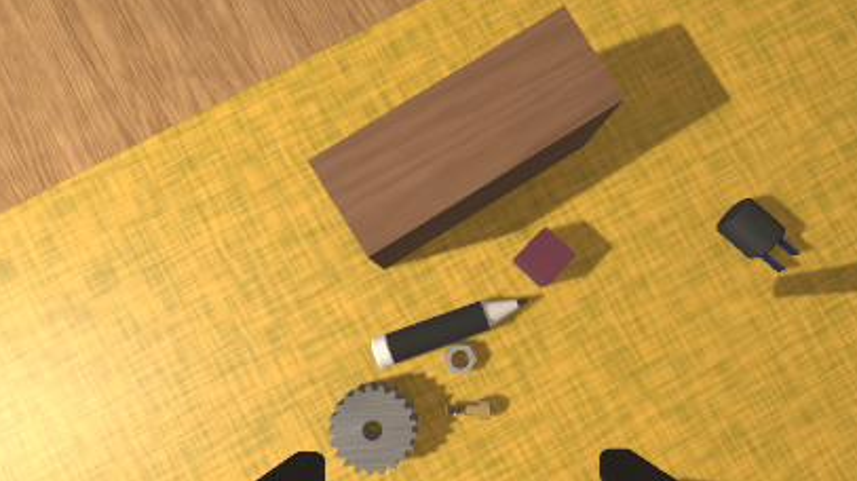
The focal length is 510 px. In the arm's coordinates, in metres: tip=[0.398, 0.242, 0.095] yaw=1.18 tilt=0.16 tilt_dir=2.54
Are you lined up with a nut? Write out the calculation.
Nut: pixel (452, 351)
Going straight down, the gripper lands at: (449, 375)
Gap right in the picture ≈ 0.002 m
Gap up in the picture ≈ 0.015 m
Picture right, in the arm's axes = (cos(yaw), sin(yaw)) = (cos(1.18), sin(1.18)) = (0.381, 0.925)
Picture up, in the arm's axes = (-sin(yaw), cos(yaw)) = (-0.925, 0.381)
Move = gap right · picture right + gap up · picture up = 0.002 · (0.381, 0.925) + 0.015 · (-0.925, 0.381) = (-0.013, 0.008) m
New position = tip + move = (0.398, 0.242) + (-0.013, 0.008) = (0.385, 0.250) m
Distance to move = √((-0.013)² + 0.008²) = 0.015 m
Lined up (within 0.02 m)? 0.015 < 0.02, so yes
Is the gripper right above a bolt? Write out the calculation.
Bolt: pixel (473, 410)
Going straight down, the gripper lands at: (449, 375)
Gap right in the picture ≈ 0.013 m
Gap up in the picture ≈ -0.018 m
Picture right, in the arm's axes = (cos(yaw), sin(yaw)) = (cos(1.18), sin(1.18)) = (0.381, 0.925)
Picture up, in the arm's axes = (-sin(yaw), cos(yaw)) = (-0.925, 0.381)
Move = gap right · picture right + gap up · picture up = 0.013 · (0.381, 0.925) + (-0.018) · (-0.925, 0.381) = (0.022, 0.005) m
New position = tip + move = (0.398, 0.242) + (0.022, 0.005) = (0.420, 0.247) m
Distance to move = √(0.022² + 0.005²) = 0.023 m
Lined up (within 0.02 m)? 0.023 ≥ 0.02, so no
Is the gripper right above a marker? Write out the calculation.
Marker: pixel (440, 330)
Going straight down, the gripper lands at: (449, 375)
Gap right in the picture ≈ -0.005 m
Gap up in the picture ≈ 0.027 m
Picture right, in the arm's axes = (cos(yaw), sin(yaw)) = (cos(1.18), sin(1.18)) = (0.381, 0.925)
Picture up, in the arm's axes = (-sin(yaw), cos(yaw)) = (-0.925, 0.381)
Move = gap right · picture right + gap up · picture up = -0.005 · (0.381, 0.925) + 0.027 · (-0.925, 0.381) = (-0.027, 0.006) m
New position = tip + move = (0.398, 0.242) + (-0.027, 0.006) = (0.371, 0.248) m
Distance to move = √((-0.027)² + 0.006²) = 0.028 m
Lined up (within 0.02 m)? 0.028 ≥ 0.02, so no
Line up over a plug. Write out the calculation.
Plug: pixel (754, 233)
Going straight down, the gripper lands at: (449, 375)
Gap right in the picture ≈ 0.169 m
Gap up in the picture ≈ 0.077 m
Picture right, in the arm's axes = (cos(yaw), sin(yaw)) = (cos(1.18), sin(1.18)) = (0.381, 0.925)
Picture up, in the arm's axes = (-sin(yaw), cos(yaw)) = (-0.925, 0.381)
Move = gap right · picture right + gap up · picture up = 0.169 · (0.381, 0.925) + 0.077 · (-0.925, 0.381) = (-0.007, 0.186) m
New position = tip + move = (0.398, 0.242) + (-0.007, 0.186) = (0.391, 0.428) m
Distance to move = √((-0.007)² + 0.186²) = 0.186 m
Already lined up (within 0.02 m)? 0.186 ≥ 0.02, so no
